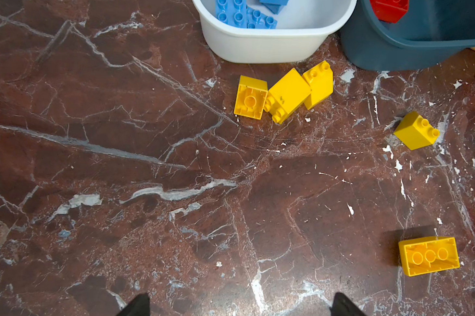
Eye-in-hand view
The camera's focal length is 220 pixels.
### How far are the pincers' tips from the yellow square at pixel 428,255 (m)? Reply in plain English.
roughly 0.26 m

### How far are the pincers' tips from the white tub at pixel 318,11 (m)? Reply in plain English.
roughly 0.31 m

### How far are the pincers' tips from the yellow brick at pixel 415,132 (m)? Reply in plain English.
roughly 0.28 m

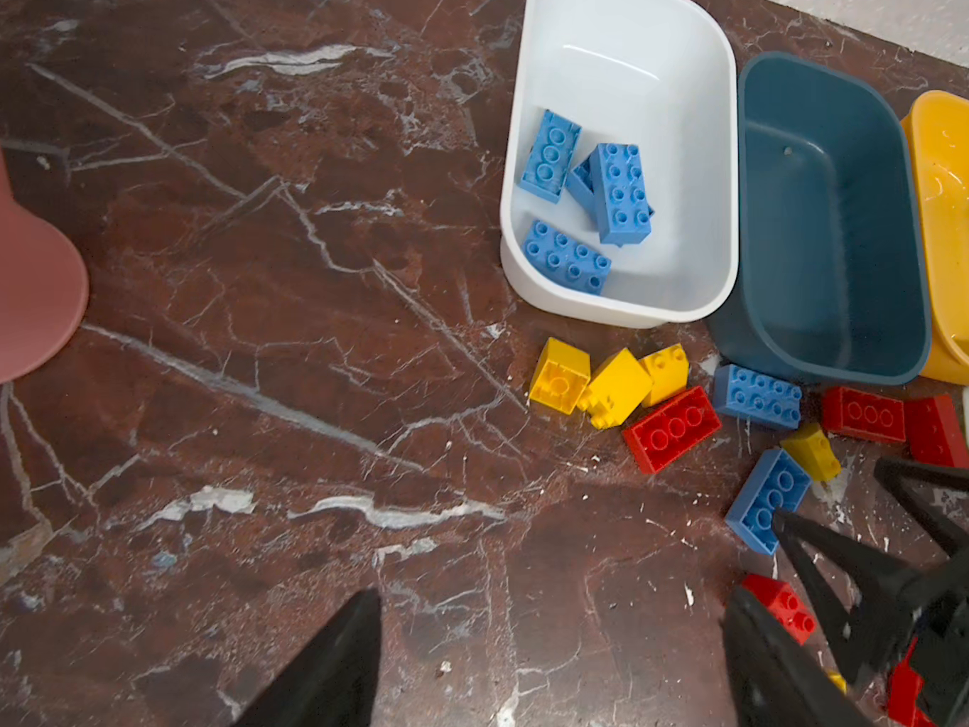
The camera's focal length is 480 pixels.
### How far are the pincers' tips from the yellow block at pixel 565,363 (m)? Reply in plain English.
roughly 0.22 m

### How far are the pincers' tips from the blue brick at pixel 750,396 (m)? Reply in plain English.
roughly 0.30 m

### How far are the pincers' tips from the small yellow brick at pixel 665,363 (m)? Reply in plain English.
roughly 0.25 m

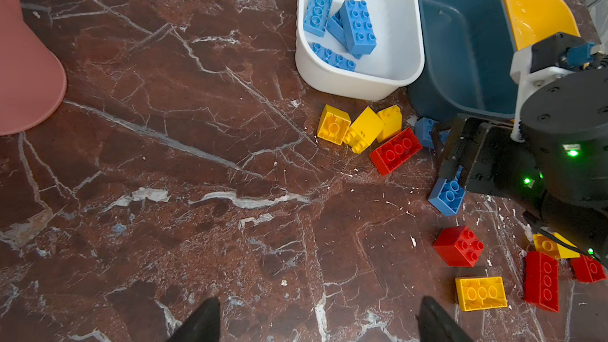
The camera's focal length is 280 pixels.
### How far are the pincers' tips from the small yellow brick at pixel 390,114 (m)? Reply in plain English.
roughly 0.29 m

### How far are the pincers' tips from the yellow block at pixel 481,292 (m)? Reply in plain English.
roughly 0.32 m

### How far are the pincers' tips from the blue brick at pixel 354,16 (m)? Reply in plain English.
roughly 0.34 m

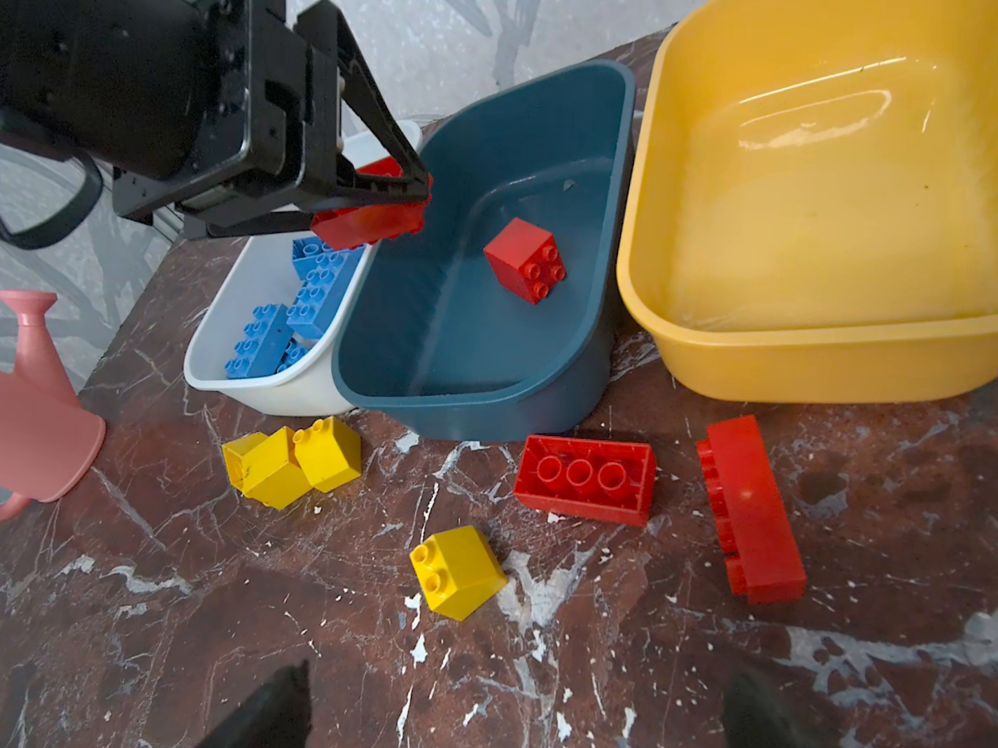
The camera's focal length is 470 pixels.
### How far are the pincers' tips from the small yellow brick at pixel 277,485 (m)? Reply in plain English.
roughly 0.27 m

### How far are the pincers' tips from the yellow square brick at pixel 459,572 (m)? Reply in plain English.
roughly 0.14 m

